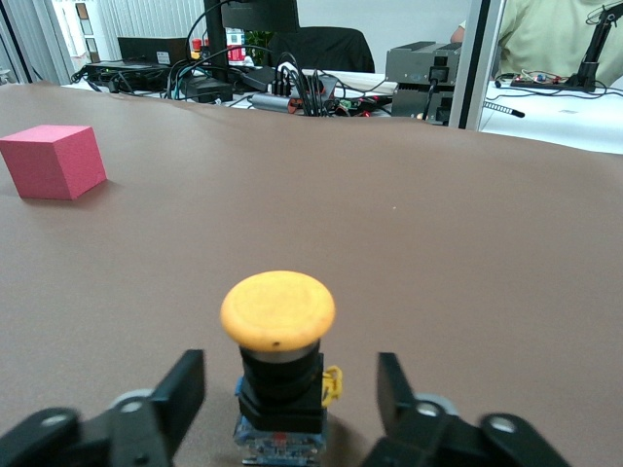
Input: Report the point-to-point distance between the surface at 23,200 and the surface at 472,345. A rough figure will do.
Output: 43 cm
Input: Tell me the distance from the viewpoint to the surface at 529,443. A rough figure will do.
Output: 10 cm
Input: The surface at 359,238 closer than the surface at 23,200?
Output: Yes
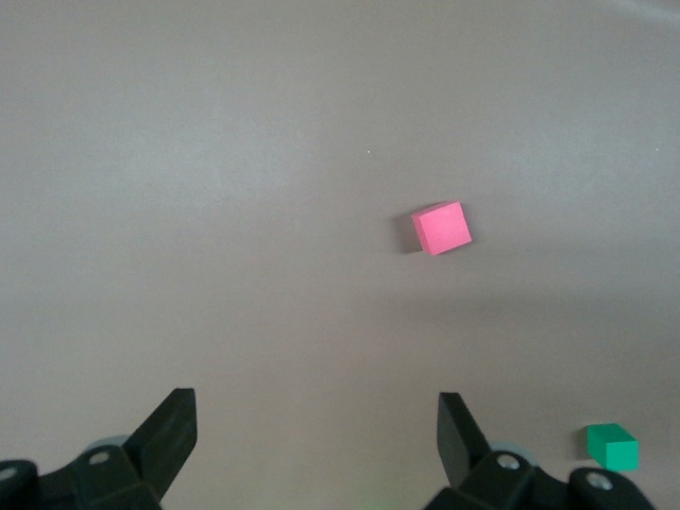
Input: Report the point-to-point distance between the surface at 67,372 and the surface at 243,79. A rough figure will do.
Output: 54 cm
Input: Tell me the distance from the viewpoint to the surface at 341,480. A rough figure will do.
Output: 69 cm
